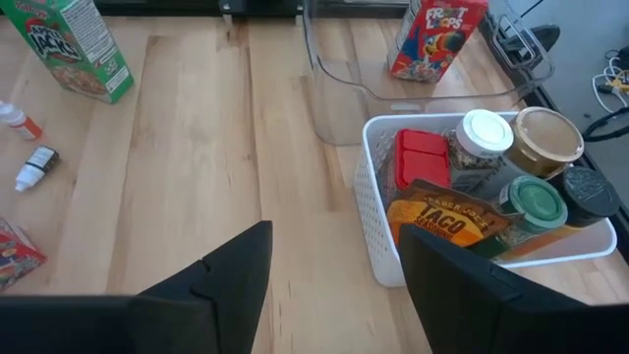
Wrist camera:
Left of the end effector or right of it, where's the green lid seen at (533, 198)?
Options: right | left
right
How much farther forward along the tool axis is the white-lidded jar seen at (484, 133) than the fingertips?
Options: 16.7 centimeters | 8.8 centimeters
16.7 centimeters
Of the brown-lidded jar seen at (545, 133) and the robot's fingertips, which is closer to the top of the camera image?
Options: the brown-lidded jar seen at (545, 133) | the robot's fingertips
the brown-lidded jar seen at (545, 133)
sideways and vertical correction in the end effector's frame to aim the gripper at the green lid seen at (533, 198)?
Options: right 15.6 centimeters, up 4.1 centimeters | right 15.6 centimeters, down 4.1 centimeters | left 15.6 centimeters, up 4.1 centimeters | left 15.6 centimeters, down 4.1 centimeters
right 15.6 centimeters, down 4.1 centimeters
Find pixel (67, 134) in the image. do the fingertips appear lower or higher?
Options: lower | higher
lower
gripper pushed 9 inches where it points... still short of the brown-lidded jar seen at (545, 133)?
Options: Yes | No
No
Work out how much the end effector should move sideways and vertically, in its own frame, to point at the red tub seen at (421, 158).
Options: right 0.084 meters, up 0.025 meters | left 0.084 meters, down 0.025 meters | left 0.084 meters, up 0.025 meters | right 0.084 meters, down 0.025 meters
right 0.084 meters, down 0.025 meters
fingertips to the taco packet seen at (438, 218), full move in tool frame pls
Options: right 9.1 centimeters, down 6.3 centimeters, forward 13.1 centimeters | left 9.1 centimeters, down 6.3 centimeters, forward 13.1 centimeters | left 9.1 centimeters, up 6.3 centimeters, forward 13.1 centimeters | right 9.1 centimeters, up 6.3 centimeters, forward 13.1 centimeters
right 9.1 centimeters, down 6.3 centimeters, forward 13.1 centimeters
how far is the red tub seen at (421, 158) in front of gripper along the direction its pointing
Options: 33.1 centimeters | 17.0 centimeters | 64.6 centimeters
17.0 centimeters
